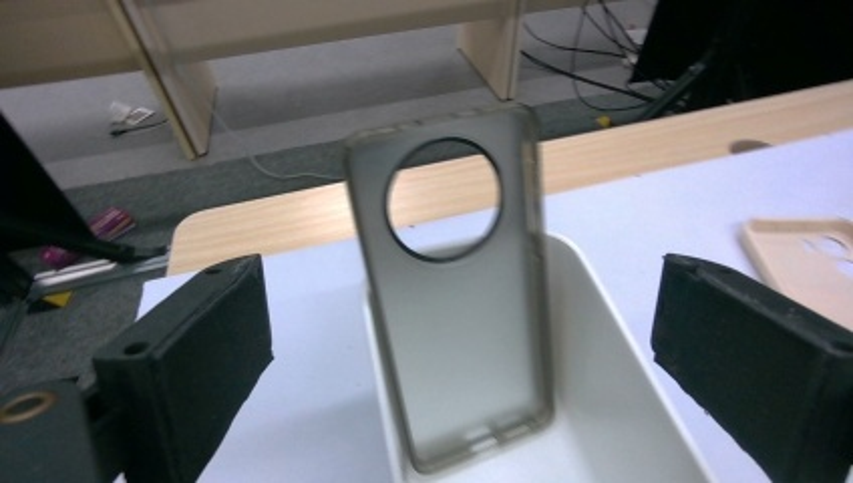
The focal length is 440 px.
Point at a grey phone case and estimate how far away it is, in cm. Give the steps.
Position in the image: (459, 306)
Edges: (373, 307), (543, 274)
Apparent size = √((543 − 373)² + (307 − 274)²) = 173 px
Real size ≈ 8.0 cm
Distance from the camera = focal length × real size / apparent size = 440 × 8.0 / 173 = 20.3 cm
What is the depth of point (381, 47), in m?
2.185
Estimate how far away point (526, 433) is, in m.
0.224
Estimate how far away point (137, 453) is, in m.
0.061
